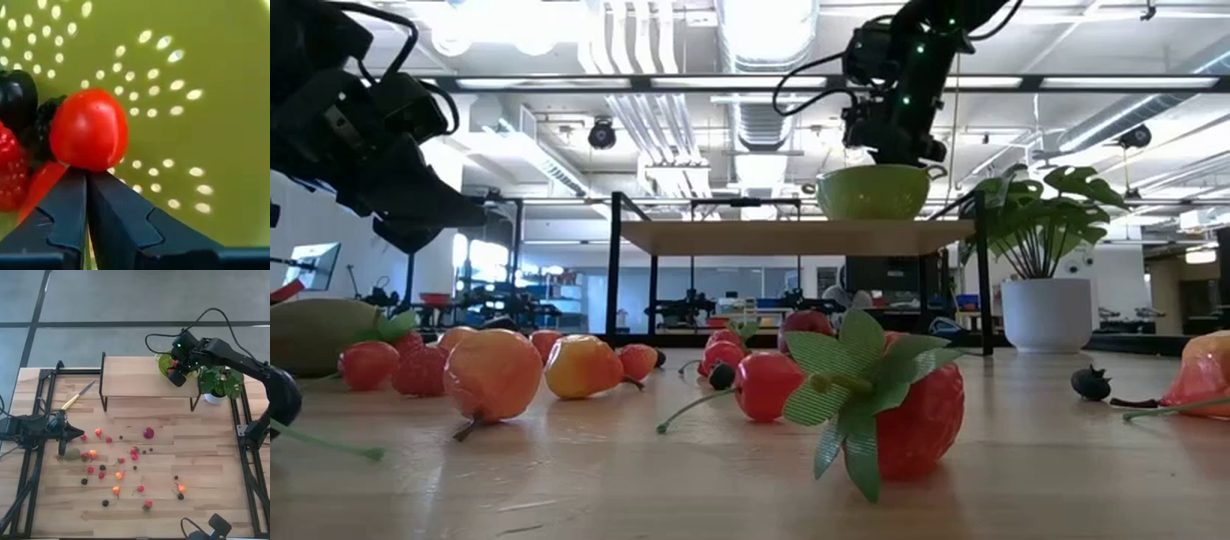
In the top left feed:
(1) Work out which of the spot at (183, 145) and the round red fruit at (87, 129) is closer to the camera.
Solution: The round red fruit at (87, 129)
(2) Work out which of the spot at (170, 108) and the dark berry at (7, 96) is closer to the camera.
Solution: The dark berry at (7, 96)
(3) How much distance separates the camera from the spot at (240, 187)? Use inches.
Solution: 4.8 in
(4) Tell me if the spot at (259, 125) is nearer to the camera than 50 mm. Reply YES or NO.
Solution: NO
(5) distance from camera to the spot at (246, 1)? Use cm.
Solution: 10.2 cm
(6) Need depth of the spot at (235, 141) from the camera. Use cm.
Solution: 12.2 cm
